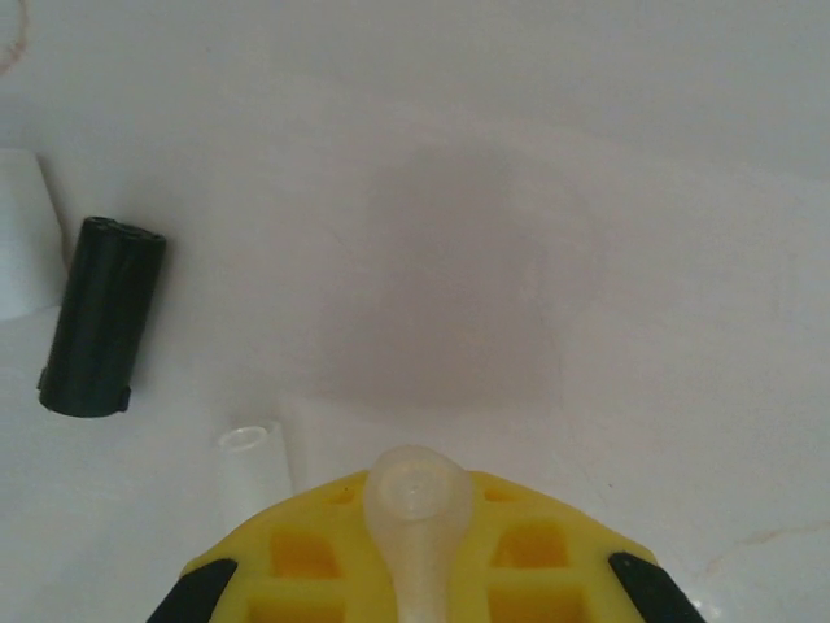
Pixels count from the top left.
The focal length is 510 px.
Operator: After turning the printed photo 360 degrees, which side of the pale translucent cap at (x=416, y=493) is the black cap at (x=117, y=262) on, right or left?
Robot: Left
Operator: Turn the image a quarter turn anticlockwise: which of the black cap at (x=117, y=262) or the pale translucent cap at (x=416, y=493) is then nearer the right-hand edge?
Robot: The pale translucent cap
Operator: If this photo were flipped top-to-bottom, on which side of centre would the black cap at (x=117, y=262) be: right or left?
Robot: Left
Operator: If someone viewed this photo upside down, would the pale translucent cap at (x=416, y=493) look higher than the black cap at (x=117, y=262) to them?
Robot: Yes
